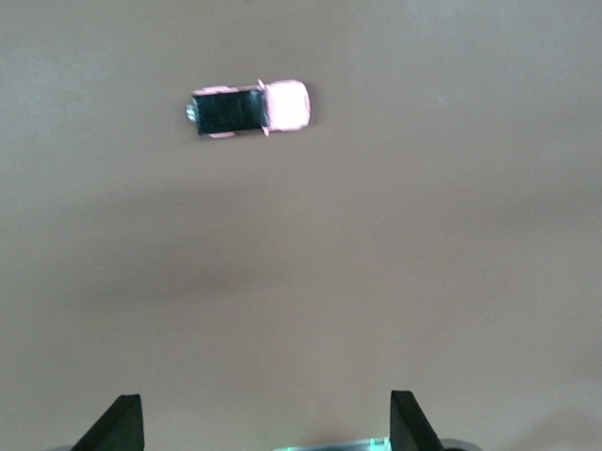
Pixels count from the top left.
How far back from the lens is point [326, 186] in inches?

Measured from the camera, point [326, 186] is 20.4 in away.

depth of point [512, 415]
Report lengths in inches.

The estimated depth of point [512, 415] from the camera is 24.7 in.

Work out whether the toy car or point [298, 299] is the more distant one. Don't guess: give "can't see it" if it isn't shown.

In terms of distance to the camera, between the toy car and point [298, 299] the larger belongs to point [298, 299].

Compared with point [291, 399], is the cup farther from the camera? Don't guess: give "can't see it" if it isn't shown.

can't see it

